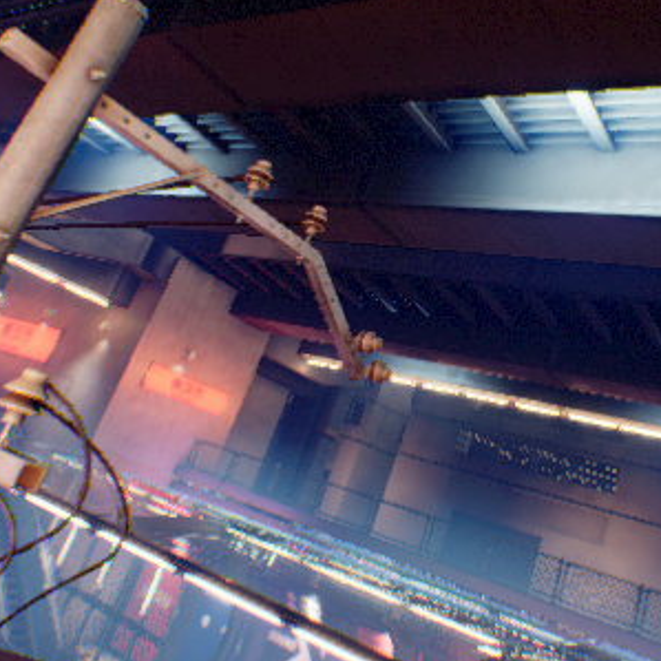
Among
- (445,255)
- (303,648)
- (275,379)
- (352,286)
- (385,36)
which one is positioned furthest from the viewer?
(275,379)

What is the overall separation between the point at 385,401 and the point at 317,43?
150 feet

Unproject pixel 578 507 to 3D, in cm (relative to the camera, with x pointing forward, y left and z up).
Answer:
(4209, -1499, -1046)

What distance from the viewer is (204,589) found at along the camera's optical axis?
97.0 feet

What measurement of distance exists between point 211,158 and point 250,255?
10.0 m

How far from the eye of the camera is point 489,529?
47194 mm

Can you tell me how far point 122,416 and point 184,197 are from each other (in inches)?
554

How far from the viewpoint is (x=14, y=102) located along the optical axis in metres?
17.1

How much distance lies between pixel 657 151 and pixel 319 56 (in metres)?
5.99

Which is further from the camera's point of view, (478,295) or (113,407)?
(113,407)

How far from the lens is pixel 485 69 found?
8.95m

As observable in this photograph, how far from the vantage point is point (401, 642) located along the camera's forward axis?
21307 millimetres

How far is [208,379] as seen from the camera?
33.8m

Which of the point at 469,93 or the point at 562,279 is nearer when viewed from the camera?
the point at 469,93

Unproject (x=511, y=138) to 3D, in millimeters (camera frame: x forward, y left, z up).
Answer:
(12609, -3419, 3631)

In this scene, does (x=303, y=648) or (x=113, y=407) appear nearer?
(x=303, y=648)

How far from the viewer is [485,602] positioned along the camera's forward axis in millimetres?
15680

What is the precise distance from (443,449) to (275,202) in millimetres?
35071

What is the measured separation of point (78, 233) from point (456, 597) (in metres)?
20.1

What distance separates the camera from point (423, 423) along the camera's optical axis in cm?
5084

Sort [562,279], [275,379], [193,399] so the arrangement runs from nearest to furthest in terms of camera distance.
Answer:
[562,279] < [193,399] < [275,379]

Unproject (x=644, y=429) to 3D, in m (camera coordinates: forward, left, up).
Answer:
(26.79, -12.38, -3.89)

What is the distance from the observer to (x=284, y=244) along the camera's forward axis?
14.5 ft
